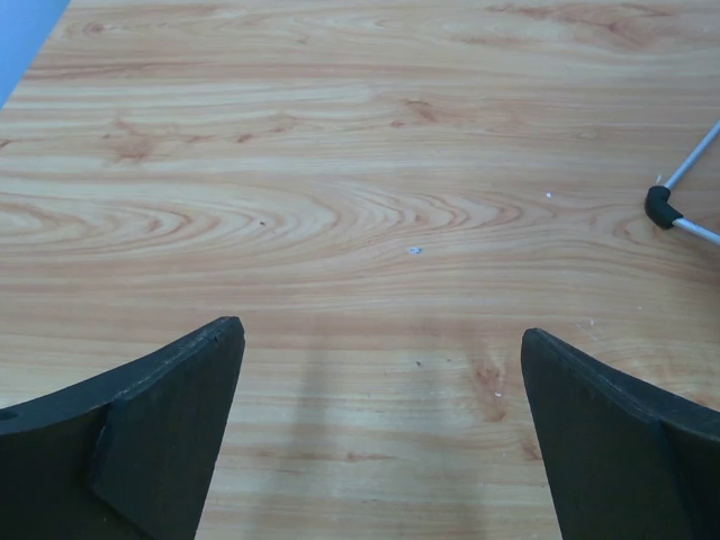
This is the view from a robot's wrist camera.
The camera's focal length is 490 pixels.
**Question:** distance from camera to the spot at pixel <371, 55>?
[A] 139 millimeters
[B] 89 millimeters
[C] 217 millimeters
[D] 340 millimeters
**Answer:** [D]

**Question:** For this image, determine the depth of the spot at pixel <592, 87>.
[A] 143 millimeters
[B] 305 millimeters
**Answer:** [B]

**Question:** what is distance of the spot at pixel <495, 428> to the camera
[A] 105 millimeters
[B] 205 millimeters
**Answer:** [B]

**Question:** depth check: the spot at pixel <538, 153> vs the spot at pixel <407, 431>, which is farther
[A] the spot at pixel <538, 153>
[B] the spot at pixel <407, 431>
**Answer:** [A]

**Question:** Please tell me whether the spot at pixel <172, 500> or the spot at pixel <594, 223> is farther from the camera.
[A] the spot at pixel <594, 223>
[B] the spot at pixel <172, 500>
**Answer:** [A]

**Question:** Work out how far the spot at pixel <371, 55> is from the spot at pixel <592, 87>.
[A] 237 millimeters
[B] 149 millimeters
**Answer:** [B]

**Question:** What's the length of the vector from the spot at pixel <495, 428> to the spot at pixel <538, 153>?
[A] 163 millimeters
[B] 239 millimeters
[C] 511 millimeters
[D] 349 millimeters
**Answer:** [A]

**Question:** I need the actual distance from the spot at pixel <594, 223> to the spot at pixel <407, 431>, not the on-screen one.
[A] 233 millimeters
[B] 366 millimeters
[C] 576 millimeters
[D] 148 millimeters
**Answer:** [D]

